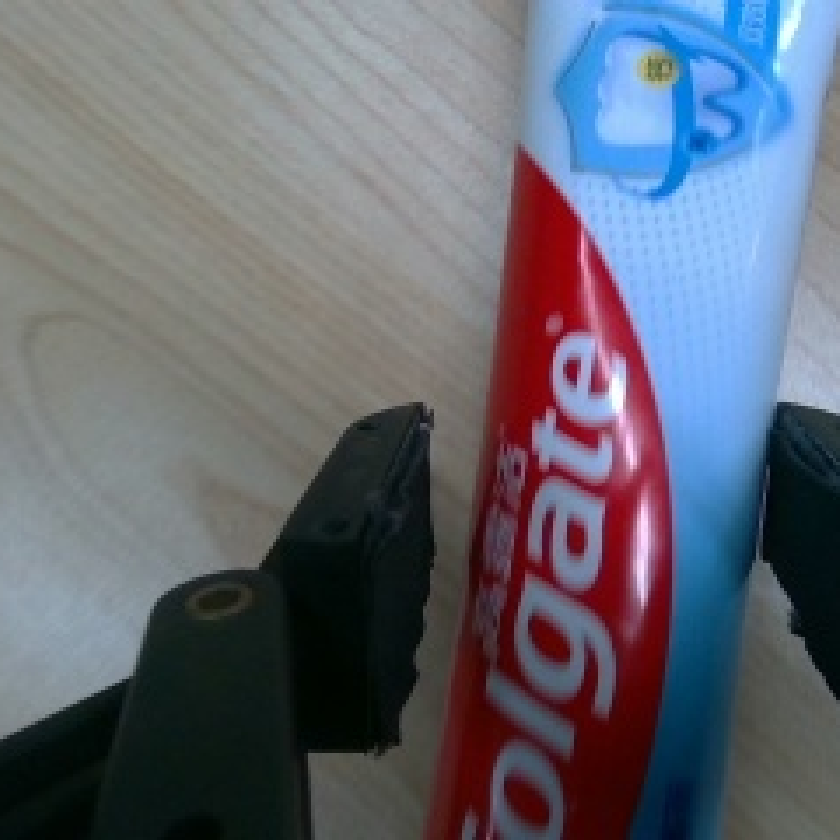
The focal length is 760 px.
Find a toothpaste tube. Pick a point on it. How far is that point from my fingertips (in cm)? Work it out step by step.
Where the fingertips would meet: at (594, 463), depth: about 11.2 cm
Toothpaste tube: at (677, 85), depth: about 8.3 cm
Forward = object depth - fingertip depth = 8.3 - 11.2 = -2.9 cm
Right of the fingertips: about 0.7 cm
Down from the fingertips: about -4.3 cm
Distance = sqrt(forward^2 + right^2 + down^2) = sqrt((-2.9)^2 + 0.7^2 + (-4.3)^2) = 5.2 cm
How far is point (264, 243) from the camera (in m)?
0.131
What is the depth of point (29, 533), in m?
0.128
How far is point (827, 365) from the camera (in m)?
0.124
